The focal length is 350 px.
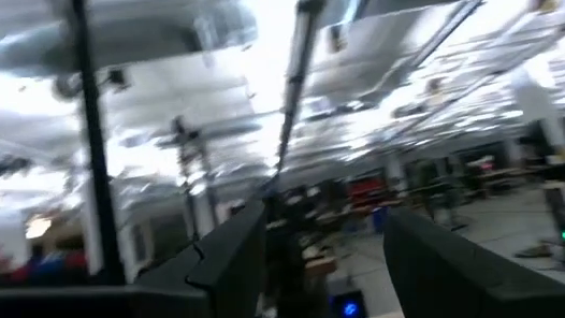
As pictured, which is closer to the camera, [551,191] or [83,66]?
[83,66]

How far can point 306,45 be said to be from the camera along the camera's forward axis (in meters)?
2.57

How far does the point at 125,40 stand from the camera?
2585mm

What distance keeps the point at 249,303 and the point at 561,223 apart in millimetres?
3965

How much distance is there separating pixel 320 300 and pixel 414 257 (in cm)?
70.4

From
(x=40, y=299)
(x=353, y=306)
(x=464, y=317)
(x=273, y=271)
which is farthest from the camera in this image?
(x=353, y=306)

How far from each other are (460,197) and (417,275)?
581.9 cm

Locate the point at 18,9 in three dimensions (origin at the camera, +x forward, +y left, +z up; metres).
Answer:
(2.164, 1.607, 0.915)

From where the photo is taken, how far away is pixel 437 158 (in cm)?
531.9

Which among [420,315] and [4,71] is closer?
[420,315]

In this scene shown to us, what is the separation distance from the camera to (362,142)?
17.840 feet

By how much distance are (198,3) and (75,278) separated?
236.6 centimetres

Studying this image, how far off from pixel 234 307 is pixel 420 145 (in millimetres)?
5727

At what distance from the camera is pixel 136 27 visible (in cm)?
251.2

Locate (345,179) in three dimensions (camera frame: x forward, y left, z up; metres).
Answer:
(5.390, -0.979, -0.323)

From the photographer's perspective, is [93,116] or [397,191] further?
[397,191]

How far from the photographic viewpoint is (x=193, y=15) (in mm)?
2518

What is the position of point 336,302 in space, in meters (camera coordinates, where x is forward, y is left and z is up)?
(2.425, -0.381, -1.001)

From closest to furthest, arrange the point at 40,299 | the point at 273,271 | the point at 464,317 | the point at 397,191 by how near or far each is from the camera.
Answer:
the point at 40,299, the point at 464,317, the point at 273,271, the point at 397,191

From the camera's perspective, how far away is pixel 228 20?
2639 millimetres

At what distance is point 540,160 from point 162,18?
3.91 meters

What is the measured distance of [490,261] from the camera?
6.5cm

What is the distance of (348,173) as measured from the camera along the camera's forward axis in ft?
17.72
